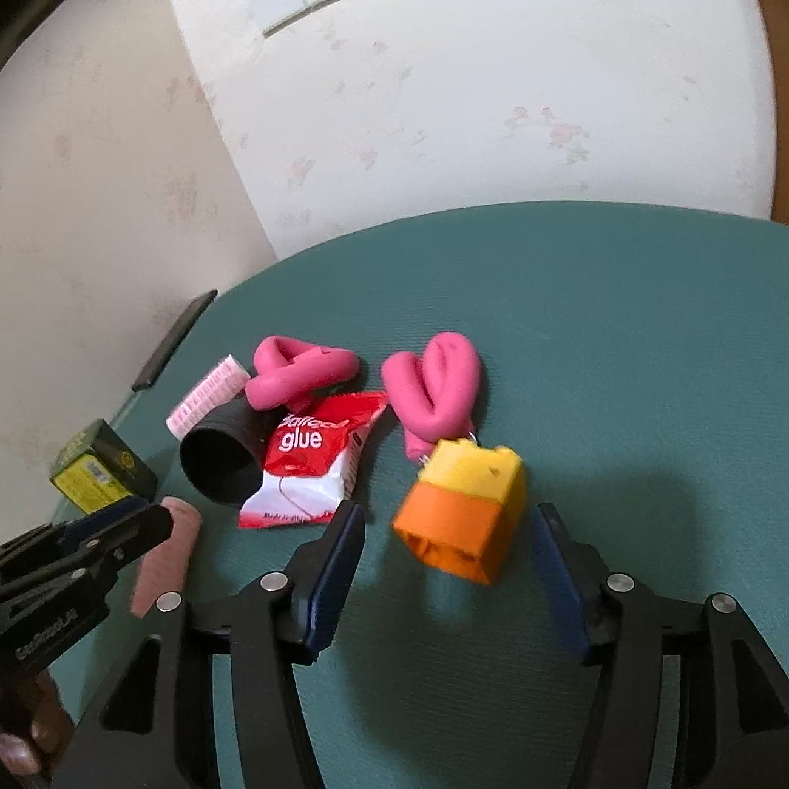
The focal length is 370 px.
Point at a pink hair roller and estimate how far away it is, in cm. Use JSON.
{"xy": [431, 392], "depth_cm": 15.9}
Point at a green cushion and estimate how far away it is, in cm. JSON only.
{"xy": [701, 385], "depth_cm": 13.7}
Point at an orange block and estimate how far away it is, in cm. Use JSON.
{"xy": [461, 535], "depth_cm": 11.1}
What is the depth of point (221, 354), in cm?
29.1
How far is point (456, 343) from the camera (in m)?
0.168
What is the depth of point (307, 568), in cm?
8.0
